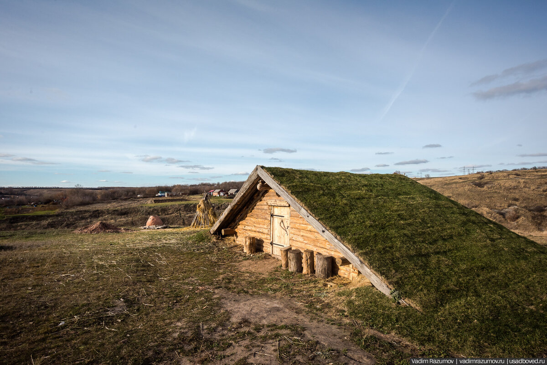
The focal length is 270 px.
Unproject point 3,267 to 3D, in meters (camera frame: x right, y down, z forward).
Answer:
(-10.75, 3.38, 10.77)

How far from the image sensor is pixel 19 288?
27.1 feet

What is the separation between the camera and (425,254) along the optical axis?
760cm

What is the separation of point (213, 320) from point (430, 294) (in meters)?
4.90

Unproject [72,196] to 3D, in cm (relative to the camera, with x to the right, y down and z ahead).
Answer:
(-3451, 235, 4634)

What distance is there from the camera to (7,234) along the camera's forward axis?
21.5m

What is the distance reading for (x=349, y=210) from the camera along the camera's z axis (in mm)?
9328

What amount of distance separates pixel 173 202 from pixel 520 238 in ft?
136

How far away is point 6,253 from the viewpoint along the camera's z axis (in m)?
13.4

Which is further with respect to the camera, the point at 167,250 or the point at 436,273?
the point at 167,250

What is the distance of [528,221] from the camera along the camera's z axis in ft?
59.5

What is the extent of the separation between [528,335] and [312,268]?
5.21 metres

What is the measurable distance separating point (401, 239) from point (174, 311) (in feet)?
21.5

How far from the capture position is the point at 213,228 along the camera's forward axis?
14.0m

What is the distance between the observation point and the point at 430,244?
8133mm

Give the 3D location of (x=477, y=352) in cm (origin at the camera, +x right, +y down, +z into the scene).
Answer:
(344, 286, 455)

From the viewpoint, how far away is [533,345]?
4730 millimetres

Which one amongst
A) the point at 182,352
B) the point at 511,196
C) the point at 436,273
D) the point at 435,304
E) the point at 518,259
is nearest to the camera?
the point at 182,352

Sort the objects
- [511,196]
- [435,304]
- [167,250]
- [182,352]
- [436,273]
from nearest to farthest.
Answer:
[182,352] < [435,304] < [436,273] < [167,250] < [511,196]

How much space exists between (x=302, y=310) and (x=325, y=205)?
3.75m

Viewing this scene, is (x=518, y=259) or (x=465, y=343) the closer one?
(x=465, y=343)

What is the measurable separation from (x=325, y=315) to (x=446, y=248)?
4666 millimetres

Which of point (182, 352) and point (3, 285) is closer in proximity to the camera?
point (182, 352)
